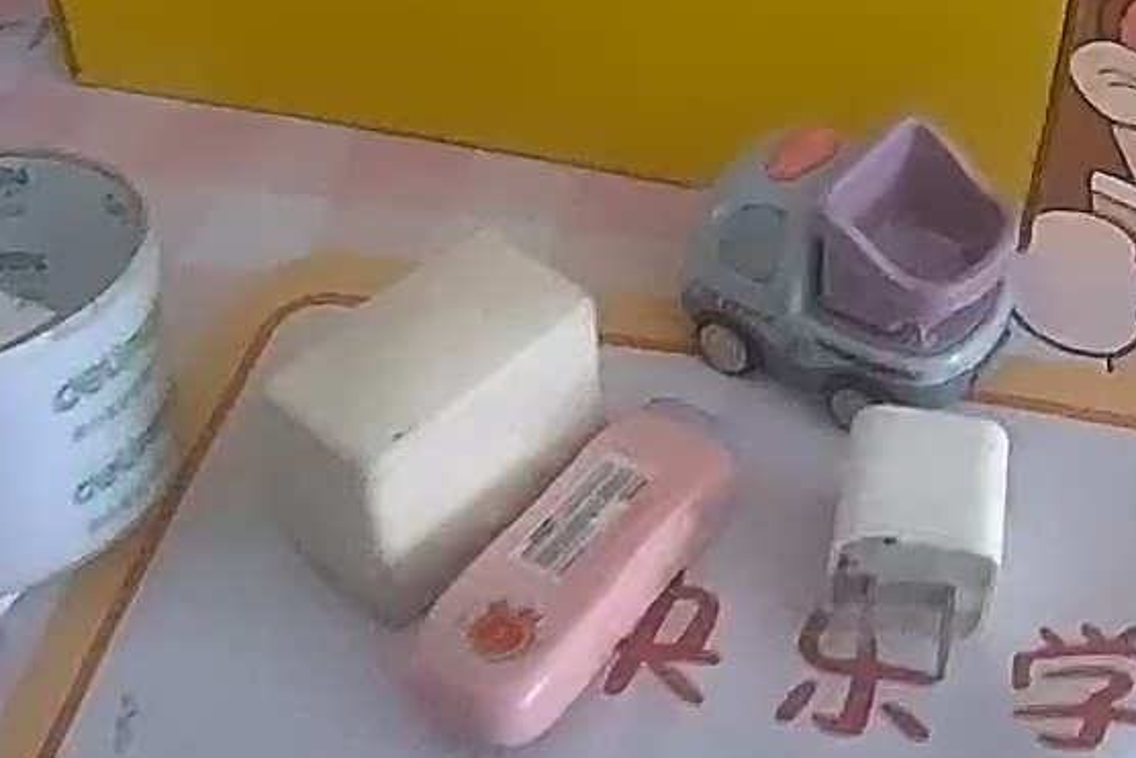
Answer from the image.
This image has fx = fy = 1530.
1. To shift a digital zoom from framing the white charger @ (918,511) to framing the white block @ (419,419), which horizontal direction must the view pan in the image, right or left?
Left
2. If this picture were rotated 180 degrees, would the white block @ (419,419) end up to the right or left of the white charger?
Right
